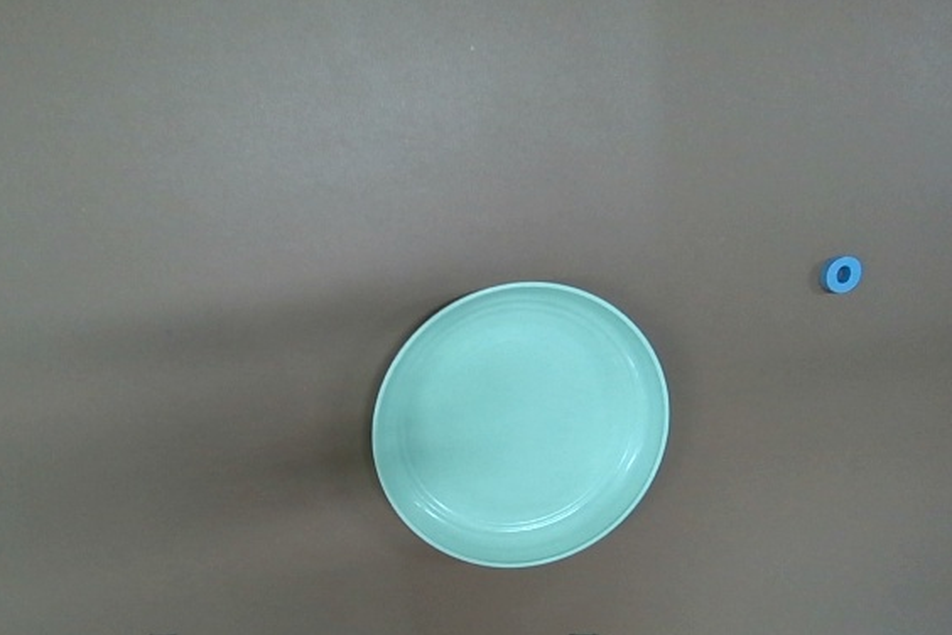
* **the green plate located at (519, 438) depth value:** 0.450 m
* **width (the green plate located at (519, 438)):** 0.195 m
